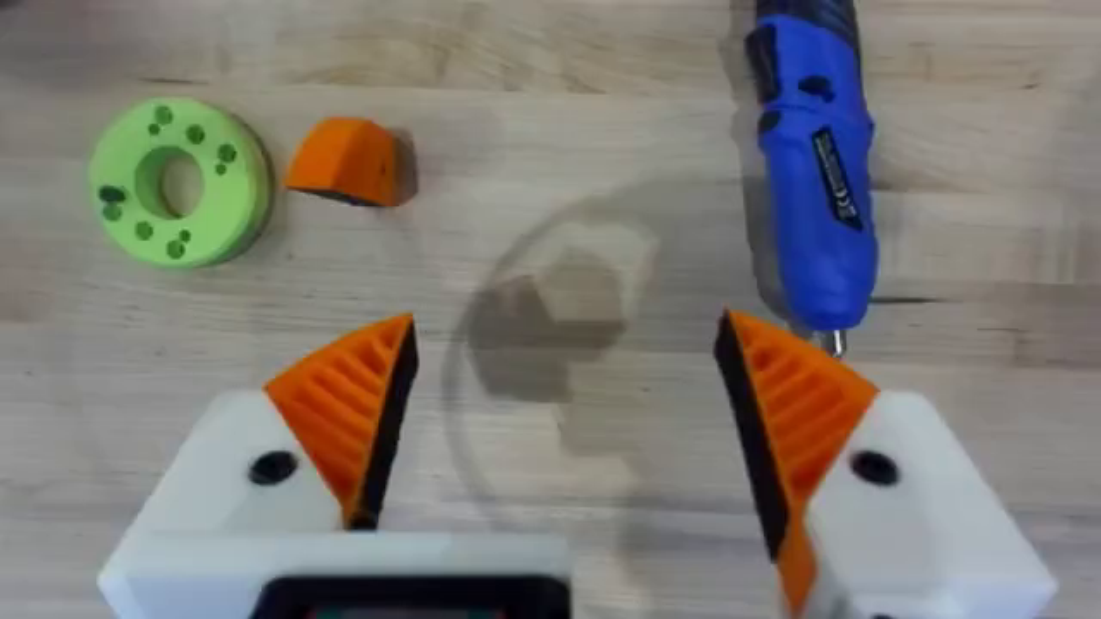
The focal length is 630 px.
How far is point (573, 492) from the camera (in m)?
0.353
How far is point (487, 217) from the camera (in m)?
0.344
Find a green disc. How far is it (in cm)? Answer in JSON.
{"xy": [181, 181], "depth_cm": 34.6}
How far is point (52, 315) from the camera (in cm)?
35.6
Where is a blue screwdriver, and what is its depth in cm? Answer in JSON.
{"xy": [811, 155], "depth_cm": 29.6}
